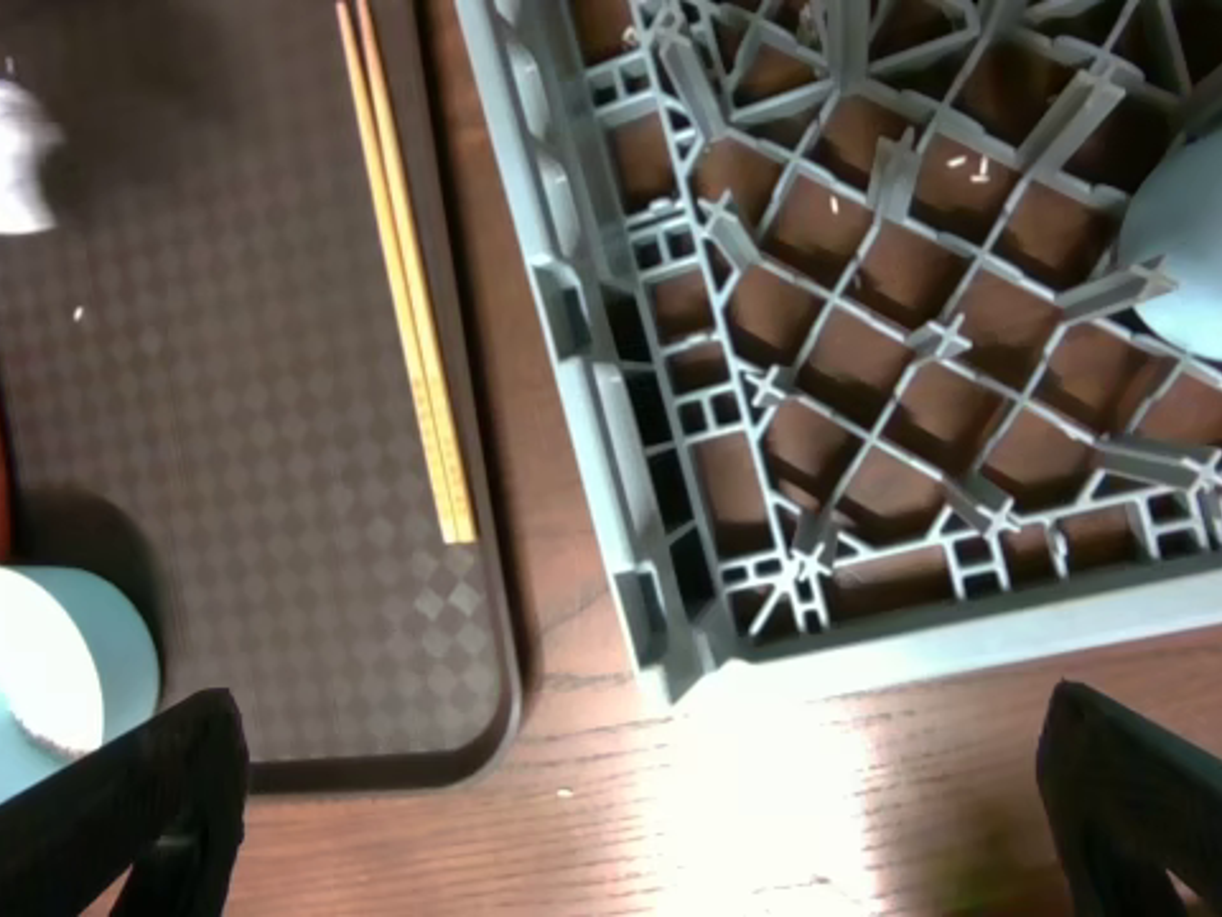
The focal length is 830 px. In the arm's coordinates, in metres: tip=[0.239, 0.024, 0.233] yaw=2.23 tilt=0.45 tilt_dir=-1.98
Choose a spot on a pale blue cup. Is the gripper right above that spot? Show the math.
Pale blue cup: pixel (26, 640)
Spot straight below the gripper: (787, 522)
Error right in the picture: about -0.364 m
Error up in the picture: about -0.070 m
Picture right, in the arm's axes = (cos(yaw), sin(yaw)) = (cos(2.23), sin(2.23)) = (-0.612, 0.790)
Picture up, in the arm's axes = (-sin(yaw), cos(yaw)) = (-0.790, -0.612)
Move = error right * picture right + error up * picture up = -0.364 * (-0.612, 0.790) + (-0.070) * (-0.790, -0.612) = (0.278, -0.245) m
New position = tip + move = (0.239, 0.024) + (0.278, -0.245) = (0.517, -0.221) m
Distance to move = sqrt(0.278^2 + (-0.245)^2) = 0.371 m
Lined up (within 0.02 m)? 0.371 >= 0.02, so no
